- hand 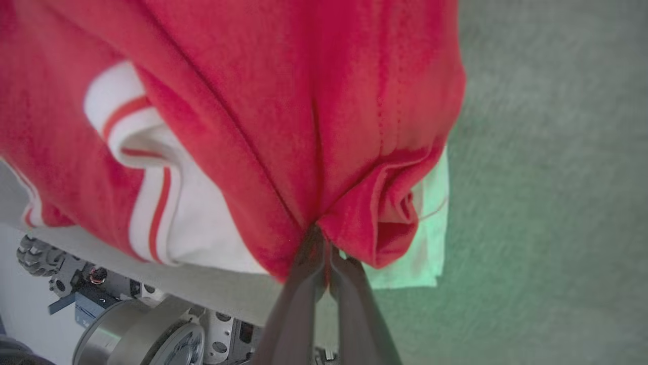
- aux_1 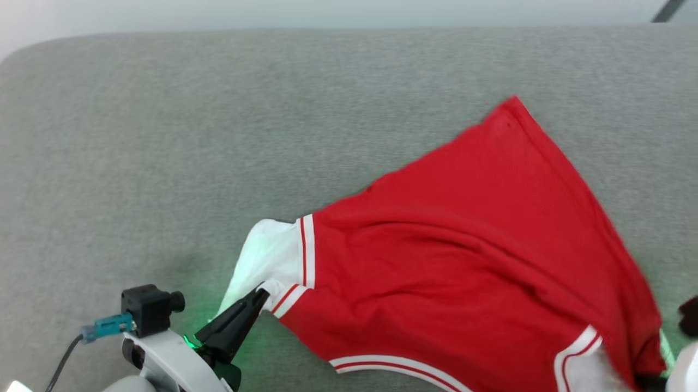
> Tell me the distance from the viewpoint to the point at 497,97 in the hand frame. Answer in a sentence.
The camera's distance to the point at 497,97 in the hand frame comes out to 0.073 meters.
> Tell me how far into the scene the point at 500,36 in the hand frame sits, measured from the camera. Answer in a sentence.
The point at 500,36 in the hand frame appears at a camera distance of 0.066 meters.
